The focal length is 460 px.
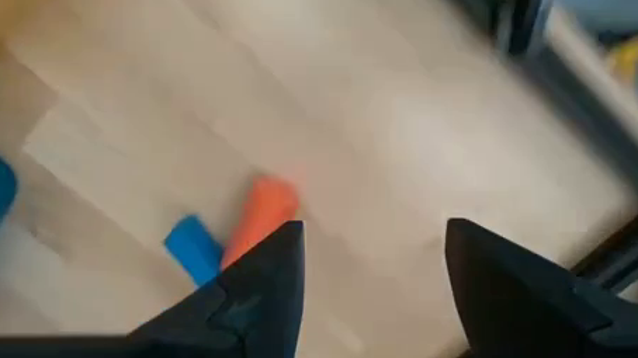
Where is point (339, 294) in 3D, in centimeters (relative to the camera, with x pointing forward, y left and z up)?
(31.1, -1.4, -7.7)

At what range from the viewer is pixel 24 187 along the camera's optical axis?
29.8cm

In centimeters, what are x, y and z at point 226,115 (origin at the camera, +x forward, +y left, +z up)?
(27.5, 5.5, 3.8)

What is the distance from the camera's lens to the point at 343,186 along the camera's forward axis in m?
0.285

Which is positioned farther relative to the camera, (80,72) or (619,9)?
(80,72)

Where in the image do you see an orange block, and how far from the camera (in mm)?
(266, 211), 266 mm

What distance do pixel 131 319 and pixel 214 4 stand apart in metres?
0.222

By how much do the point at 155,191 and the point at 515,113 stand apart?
225 millimetres

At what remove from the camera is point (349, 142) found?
0.276m

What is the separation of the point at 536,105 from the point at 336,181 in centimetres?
12.5

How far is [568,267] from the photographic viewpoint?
0.963 feet

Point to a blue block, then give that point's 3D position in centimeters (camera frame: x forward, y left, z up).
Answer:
[191,243], at (28.0, 7.7, -3.9)

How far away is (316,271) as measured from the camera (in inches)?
12.05

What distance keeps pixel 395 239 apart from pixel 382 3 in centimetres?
14.4

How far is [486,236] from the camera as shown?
9.3 cm

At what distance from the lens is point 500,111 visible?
10.40 inches

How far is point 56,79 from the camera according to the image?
0.274m

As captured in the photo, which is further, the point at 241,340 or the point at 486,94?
the point at 486,94

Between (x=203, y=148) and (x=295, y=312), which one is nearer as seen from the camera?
(x=295, y=312)
